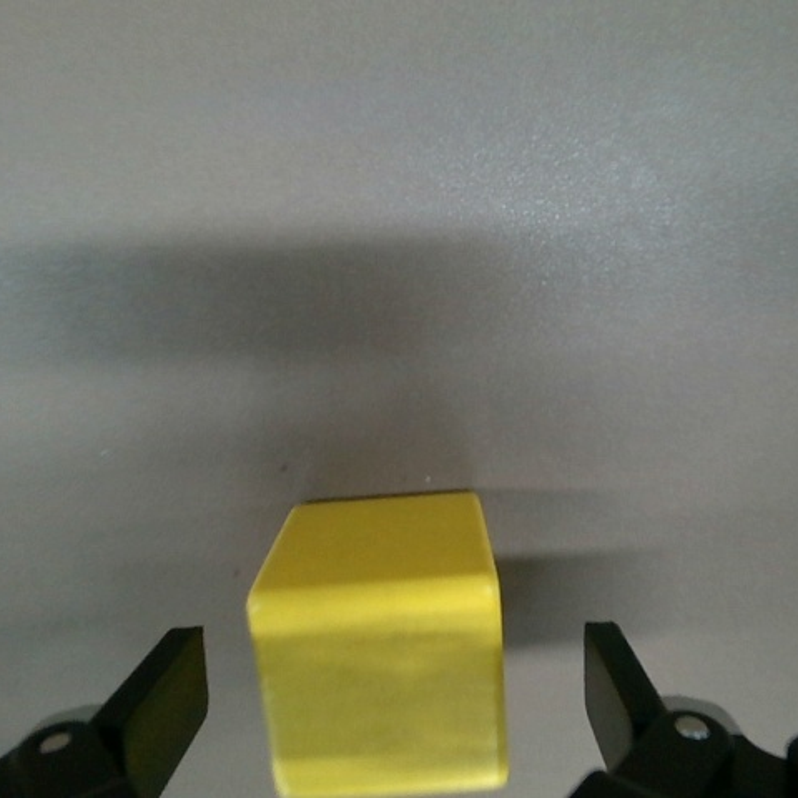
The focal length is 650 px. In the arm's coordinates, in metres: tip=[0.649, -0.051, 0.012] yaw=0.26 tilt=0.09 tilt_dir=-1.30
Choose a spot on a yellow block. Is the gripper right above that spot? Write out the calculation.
Yellow block: at (381, 660)
Where the gripper would land: (395, 635)
Error right in the image ≈ -0.001 m
Error up in the image ≈ 0.016 m (measured parallel to the ground, though from here the point appears below the landing spot)
Image right, in the arm's axes = (cos(yaw), sin(yaw)) = (cos(0.26), sin(0.26)) = (0.966, 0.257)
Image up, in the arm's axes = (-sin(yaw), cos(yaw)) = (-0.257, 0.966)
Move = error right × image right + error up × image up = -0.001 × (0.966, 0.257) + 0.016 × (-0.257, 0.966) = (-0.005, 0.015) m
New position = tip + move = (0.649, -0.051) + (-0.005, 0.015) = (0.644, -0.036) m
Distance to move = √((-0.005)² + 0.015²) = 0.016 m
Lined up (within 0.02 m)? 0.016 < 0.02, so yes
